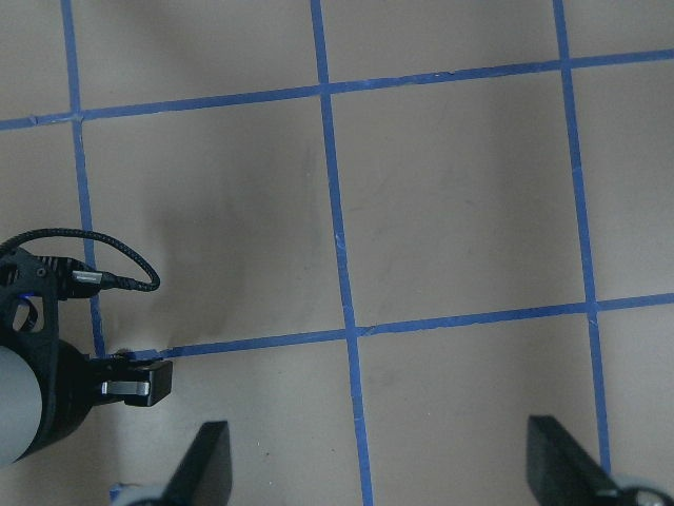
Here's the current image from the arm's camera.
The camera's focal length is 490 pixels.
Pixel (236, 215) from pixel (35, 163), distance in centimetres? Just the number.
20.2
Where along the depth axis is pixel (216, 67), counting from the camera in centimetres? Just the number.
47.6
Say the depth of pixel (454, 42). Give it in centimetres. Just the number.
47.8
